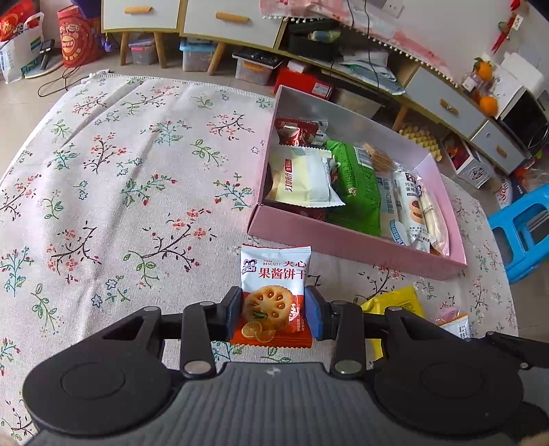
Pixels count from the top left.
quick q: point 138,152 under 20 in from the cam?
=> Yes
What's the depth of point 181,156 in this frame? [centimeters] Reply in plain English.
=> The z-distance from the camera to point 181,156 is 23.7 cm.
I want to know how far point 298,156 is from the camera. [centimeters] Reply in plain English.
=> In camera coordinates, point 298,156 has a depth of 23.3 cm.
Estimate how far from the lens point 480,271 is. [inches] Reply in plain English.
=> From where the picture was taken, point 480,271 is about 11.7 in away.
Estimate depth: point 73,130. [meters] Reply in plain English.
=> The camera is separated from point 73,130 by 0.215 m.
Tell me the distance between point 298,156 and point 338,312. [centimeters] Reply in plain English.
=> The distance separating point 298,156 and point 338,312 is roughly 17.1 cm.
